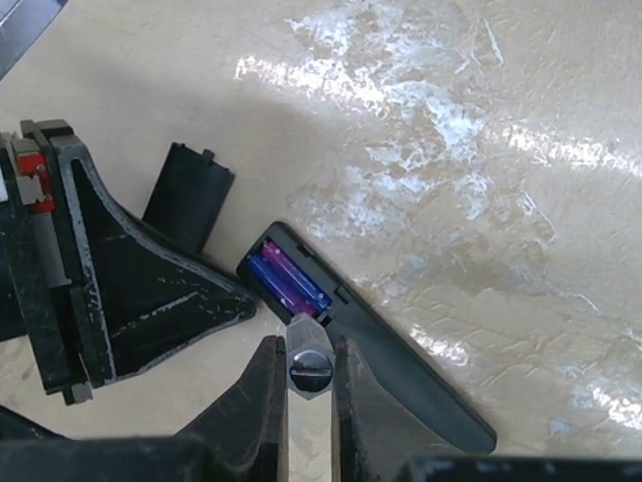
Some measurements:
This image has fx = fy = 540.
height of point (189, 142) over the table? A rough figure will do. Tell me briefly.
It's 0 millimetres up.

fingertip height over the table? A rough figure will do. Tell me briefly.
The drop is 117 millimetres.

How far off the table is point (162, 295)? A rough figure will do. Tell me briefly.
It's 62 millimetres up.

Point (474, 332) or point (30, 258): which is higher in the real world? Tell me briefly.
Point (30, 258) is higher.

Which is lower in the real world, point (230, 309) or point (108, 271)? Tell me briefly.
Point (230, 309) is lower.

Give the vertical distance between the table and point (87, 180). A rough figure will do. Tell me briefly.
Its height is 101 millimetres.

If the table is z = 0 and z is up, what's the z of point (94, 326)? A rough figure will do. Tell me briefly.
It's 93 millimetres up.

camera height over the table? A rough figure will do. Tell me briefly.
The camera is at 255 millimetres.

